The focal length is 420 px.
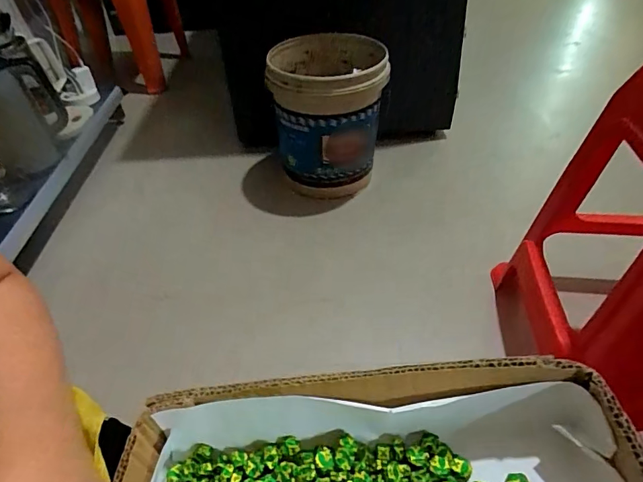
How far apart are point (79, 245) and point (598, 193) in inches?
43.51

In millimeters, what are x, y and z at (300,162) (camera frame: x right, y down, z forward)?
(-52, -192, 1030)

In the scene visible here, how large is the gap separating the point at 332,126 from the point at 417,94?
326 mm

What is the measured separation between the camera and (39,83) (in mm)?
988

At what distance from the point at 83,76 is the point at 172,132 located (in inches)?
12.57

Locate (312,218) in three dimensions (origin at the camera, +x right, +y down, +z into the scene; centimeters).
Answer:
(-2.4, -5.5, 102.7)

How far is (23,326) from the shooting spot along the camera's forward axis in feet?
0.864

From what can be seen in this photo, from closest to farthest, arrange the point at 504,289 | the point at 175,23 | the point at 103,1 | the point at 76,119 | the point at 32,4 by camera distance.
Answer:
the point at 504,289
the point at 76,119
the point at 32,4
the point at 175,23
the point at 103,1

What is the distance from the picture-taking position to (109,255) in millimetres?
1007

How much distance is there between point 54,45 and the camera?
126.8cm

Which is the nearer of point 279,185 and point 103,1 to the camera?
point 279,185

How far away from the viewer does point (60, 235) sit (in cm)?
103.1

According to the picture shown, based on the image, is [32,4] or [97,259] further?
[32,4]

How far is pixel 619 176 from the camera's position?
710mm

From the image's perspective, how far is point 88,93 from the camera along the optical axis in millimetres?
1273

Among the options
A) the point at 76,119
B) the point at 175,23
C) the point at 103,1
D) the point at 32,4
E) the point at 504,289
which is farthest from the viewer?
the point at 103,1

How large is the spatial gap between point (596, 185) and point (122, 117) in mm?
1334

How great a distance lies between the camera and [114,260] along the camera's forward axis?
100.1cm

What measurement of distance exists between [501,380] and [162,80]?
1.712 m

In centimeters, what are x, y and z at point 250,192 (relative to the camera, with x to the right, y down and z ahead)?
(-19.5, -13.3, 114.1)

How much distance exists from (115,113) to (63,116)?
1.163ft

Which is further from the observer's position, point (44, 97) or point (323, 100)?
point (44, 97)

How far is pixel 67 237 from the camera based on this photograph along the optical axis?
1024 millimetres
